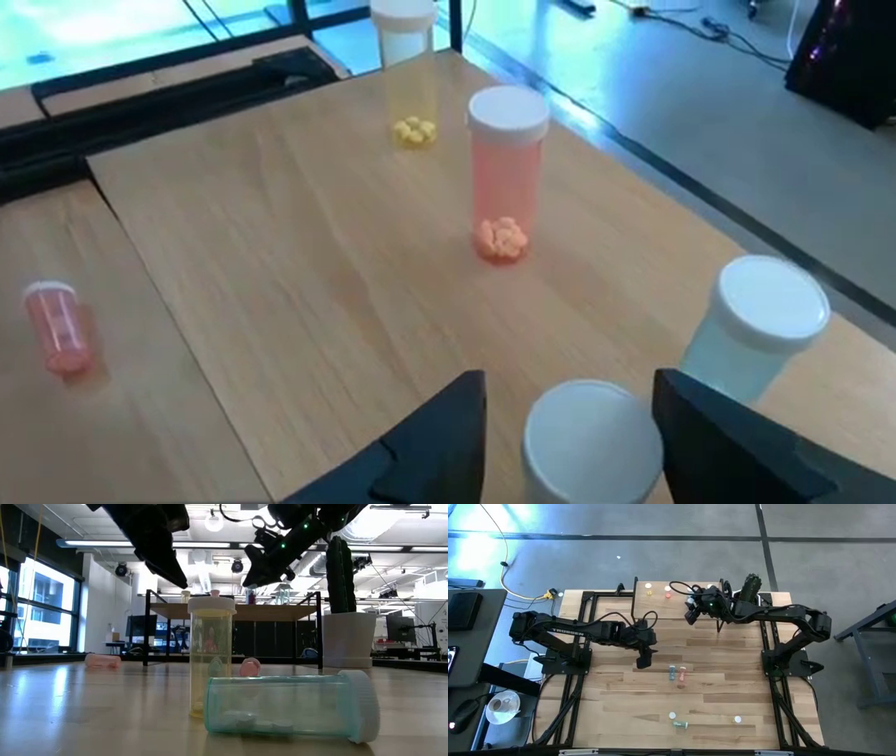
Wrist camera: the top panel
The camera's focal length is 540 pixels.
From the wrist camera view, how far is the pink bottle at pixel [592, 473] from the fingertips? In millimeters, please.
20 mm
